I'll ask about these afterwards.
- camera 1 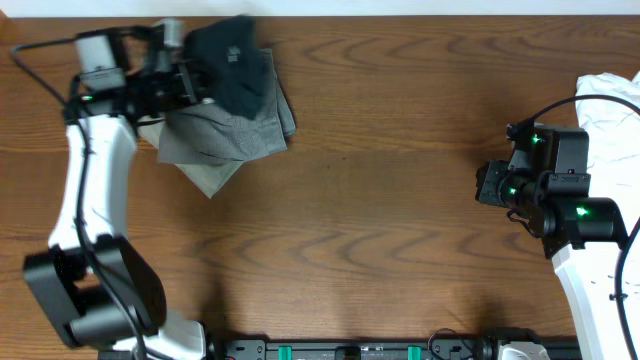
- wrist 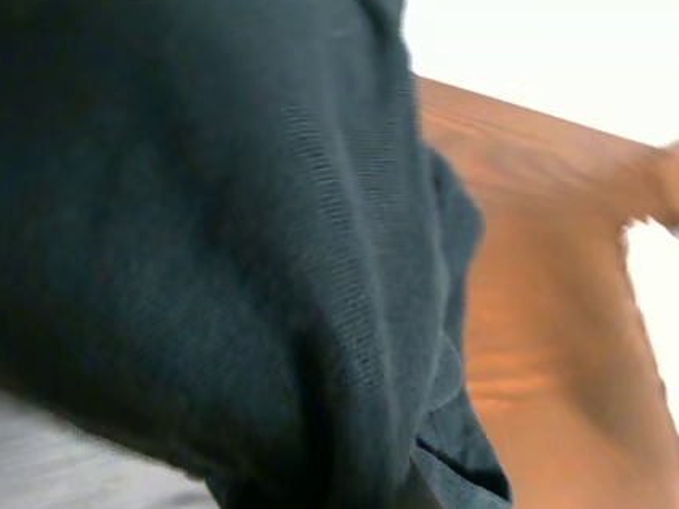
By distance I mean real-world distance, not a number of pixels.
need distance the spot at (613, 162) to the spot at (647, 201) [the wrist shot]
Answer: 4.1 inches
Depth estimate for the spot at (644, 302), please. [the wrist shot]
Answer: 29.1 inches
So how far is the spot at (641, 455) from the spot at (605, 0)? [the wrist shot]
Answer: 19.7 inches
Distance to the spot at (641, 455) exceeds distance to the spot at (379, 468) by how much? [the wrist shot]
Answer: 21.0 inches
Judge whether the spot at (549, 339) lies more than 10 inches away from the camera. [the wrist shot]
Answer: yep
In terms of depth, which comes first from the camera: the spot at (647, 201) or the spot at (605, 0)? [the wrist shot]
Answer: the spot at (605, 0)
